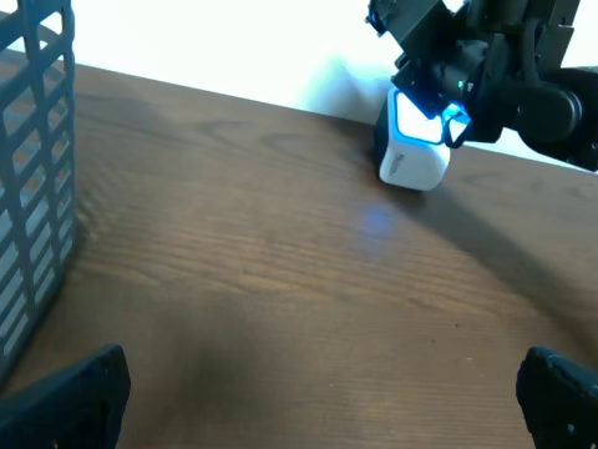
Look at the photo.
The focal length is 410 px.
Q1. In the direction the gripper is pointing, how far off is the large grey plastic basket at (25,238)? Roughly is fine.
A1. 5 inches

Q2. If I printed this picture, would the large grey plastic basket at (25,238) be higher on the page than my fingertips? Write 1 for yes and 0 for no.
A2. 1

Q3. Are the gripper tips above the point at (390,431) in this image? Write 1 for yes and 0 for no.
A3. 1

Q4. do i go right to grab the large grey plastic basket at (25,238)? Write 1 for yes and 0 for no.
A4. 0

